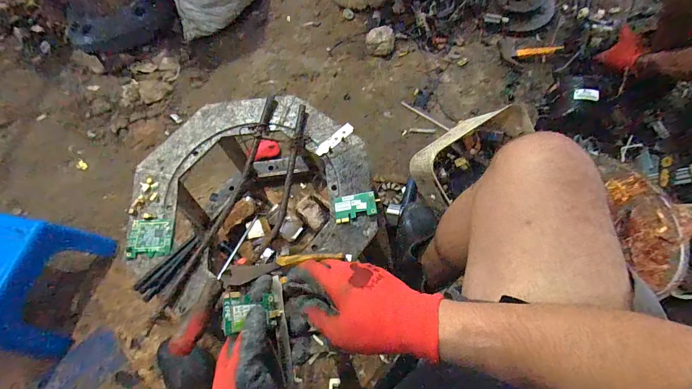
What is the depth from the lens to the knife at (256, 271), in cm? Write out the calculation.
Edges: (221, 278), (343, 254)
Physical size parallel to the image plane: about 18.1 cm
Size in the image = sqrt((343 - 221)^2 + (278 - 254)^2) = 124 px
Focal length: about 340 px
Depth = focal length * physical size / size in the image = 340 * 18.1 / 124 = 49.6 cm
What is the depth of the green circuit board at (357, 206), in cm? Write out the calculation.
Edges: (334, 211), (376, 203)
Physical size parallel to the image plane: about 6.7 cm
Size in the image = sqrt((376 - 334)^2 + (211 - 203)^2) = 43 px
Depth = focal length * physical size / size in the image = 340 * 6.7 / 43 = 53.0 cm
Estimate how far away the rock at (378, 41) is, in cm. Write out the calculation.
Edges: (382, 25), (382, 57)
Physical size parallel to the image plane: about 10.0 cm
Size in the image = 57 - 25 = 32 px
Depth = focal length * physical size / size in the image = 340 * 10.0 / 32 = 106.2 cm
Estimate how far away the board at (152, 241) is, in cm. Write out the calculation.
Edges: (126, 239), (172, 239)
Physical size parallel to the image plane: about 7.2 cm
Size in the image = 172 - 126 = 46 px
Depth = focal length * physical size / size in the image = 340 * 7.2 / 46 = 53.2 cm
